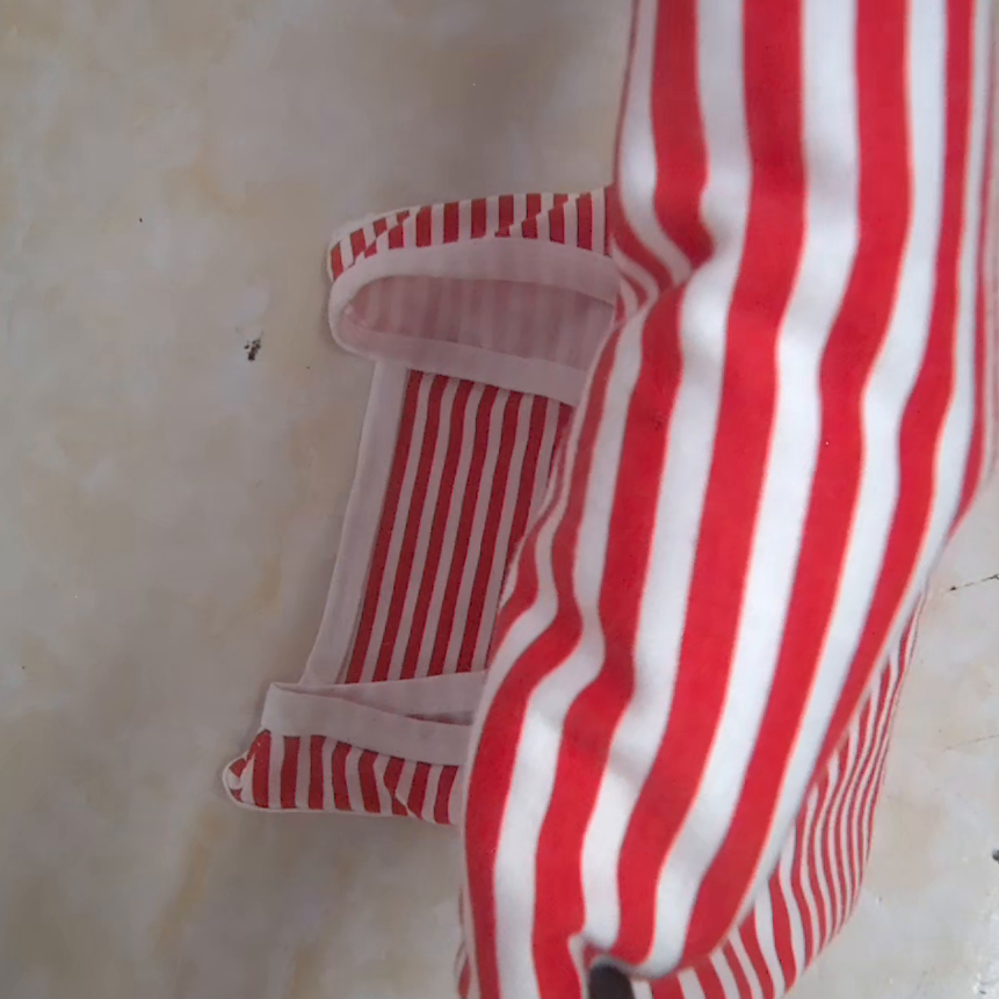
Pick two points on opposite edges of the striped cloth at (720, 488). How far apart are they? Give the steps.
Physical size ≈ 4.7 cm
Opposite edges: (562, 455), (946, 537)
Size in the image = √((946 - 562)² + (537 - 455)²) = 393 px
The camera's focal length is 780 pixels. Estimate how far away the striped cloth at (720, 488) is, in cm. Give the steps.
Distance from the camera = focal length · physical size / size in the image = 780 · 4.7 / 393 = 9.3 cm
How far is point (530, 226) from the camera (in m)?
0.265
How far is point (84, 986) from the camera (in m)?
0.268
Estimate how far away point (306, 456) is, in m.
0.281
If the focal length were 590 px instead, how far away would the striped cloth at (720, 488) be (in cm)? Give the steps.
Distance from the camera = focal length · physical size / size in the image = 590 · 4.7 / 393 = 7.1 cm
